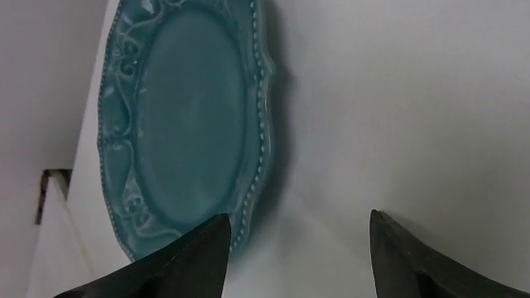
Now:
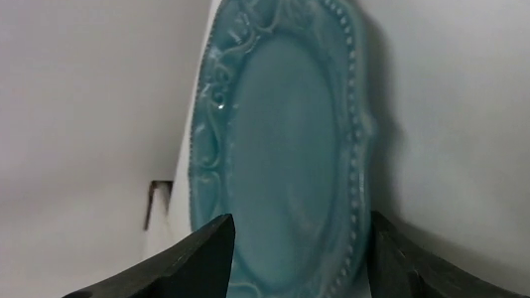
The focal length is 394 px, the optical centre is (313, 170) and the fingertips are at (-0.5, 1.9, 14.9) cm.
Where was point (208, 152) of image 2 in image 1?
[119, 121]
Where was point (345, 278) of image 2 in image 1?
[255, 193]
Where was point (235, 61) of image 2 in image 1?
[145, 34]
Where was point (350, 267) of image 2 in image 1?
[258, 183]
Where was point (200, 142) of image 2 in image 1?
[110, 111]
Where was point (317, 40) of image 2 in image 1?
[224, 8]
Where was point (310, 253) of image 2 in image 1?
[226, 183]
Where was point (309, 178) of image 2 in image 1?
[223, 126]
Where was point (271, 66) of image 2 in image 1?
[183, 38]
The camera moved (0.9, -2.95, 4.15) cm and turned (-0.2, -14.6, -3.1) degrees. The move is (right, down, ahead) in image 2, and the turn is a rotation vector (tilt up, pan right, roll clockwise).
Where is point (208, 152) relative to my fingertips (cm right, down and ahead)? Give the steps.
In image 1: (119, 121)
Lens distortion: small
With the camera's turn undone = (119, 121) rotated by (0.2, 14.6, 3.1) degrees = (235, 117)
Parallax in y = 117 - 152 = -35 px
Pixels from centre = 117 - 170 = -53 px
Depth = (focal length × move down - pixels from centre × move ahead) / parallax = (394 × (-2.95) - (-53) × 4.15) / (-35) = (-1162.3 - (-219.95)) / (-35) = -942.35 / (-35) = 26.9 cm
Right of the camera = (x - centre x) × depth / focal length = (208 - 313) × 26.9 / 394 = -7.2 cm
Down from the camera = (y - centre y) × depth / focal length = (152 - 170) × 26.9 / 394 = -1.2 cm
Offset = (right, down, depth) - fingertips = (-7.2, -1.2, 26.9) - (-0.5, 1.9, 14.9) = (-6.7, -3.1, 12.0) cm
Would the fingertips close on that exact spot? no
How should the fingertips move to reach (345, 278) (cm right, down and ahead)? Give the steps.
In image 1: (255, 193)
Lens distortion: small
With the camera's turn undone = (255, 193) rotated by (0.2, 14.6, 3.1) degrees = (355, 191)
Parallax in y = 191 - 278 = -87 px
Pixels from centre = 191 - 170 = 21 px
Depth = (focal length × move down - pixels from centre × move ahead) / parallax = (394 × (-2.95) - 21 × 4.15) / (-87) = (-1162.3 - 87.15) / (-87) = -1249.45 / (-87) = 14.4 cm
Right of the camera = (x - centre x) × depth / focal length = (345 - 313) × 14.4 / 394 = 1.2 cm
Down from the camera = (y - centre y) × depth / focal length = (278 - 170) × 14.4 / 394 = 3.9 cm
Offset = (right, down, depth) - fingertips = (1.2, 3.9, 14.4) - (-0.5, 1.9, 14.9) = (1.7, 2.0, -0.5) cm
Would the fingertips close on that exact spot? yes
